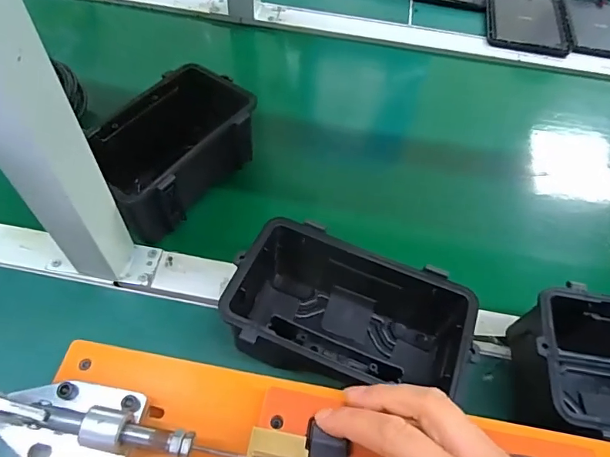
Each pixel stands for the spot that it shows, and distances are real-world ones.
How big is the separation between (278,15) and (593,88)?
912 millimetres

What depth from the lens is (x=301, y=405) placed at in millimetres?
260

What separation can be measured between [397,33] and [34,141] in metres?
0.569

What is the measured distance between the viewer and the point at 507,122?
57.72 inches

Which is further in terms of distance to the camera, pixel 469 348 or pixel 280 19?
pixel 280 19

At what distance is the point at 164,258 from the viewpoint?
425 millimetres

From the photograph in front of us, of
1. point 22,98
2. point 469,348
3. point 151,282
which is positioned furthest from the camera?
point 151,282

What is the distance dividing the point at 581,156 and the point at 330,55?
832 millimetres

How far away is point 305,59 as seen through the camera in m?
1.515

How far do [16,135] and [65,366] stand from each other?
14.9 cm

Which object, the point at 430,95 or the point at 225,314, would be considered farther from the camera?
the point at 430,95

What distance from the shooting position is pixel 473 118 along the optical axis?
1521mm

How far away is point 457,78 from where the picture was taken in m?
1.473

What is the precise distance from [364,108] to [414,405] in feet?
4.661

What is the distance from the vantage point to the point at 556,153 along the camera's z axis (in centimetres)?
137.1

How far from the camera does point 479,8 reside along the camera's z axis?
2.241 feet

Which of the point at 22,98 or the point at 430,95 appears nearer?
the point at 22,98

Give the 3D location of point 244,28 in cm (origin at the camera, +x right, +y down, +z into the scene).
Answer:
(-9.3, -30.7, 67.8)

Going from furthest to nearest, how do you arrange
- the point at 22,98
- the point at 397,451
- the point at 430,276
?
the point at 430,276 → the point at 22,98 → the point at 397,451

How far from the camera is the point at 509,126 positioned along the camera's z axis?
1466mm

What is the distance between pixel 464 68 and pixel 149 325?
1389 mm

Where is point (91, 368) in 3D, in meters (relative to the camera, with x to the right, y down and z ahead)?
(-0.141, 0.093, 0.291)

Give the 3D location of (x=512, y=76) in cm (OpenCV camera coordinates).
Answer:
(64.8, -47.5, 138.6)
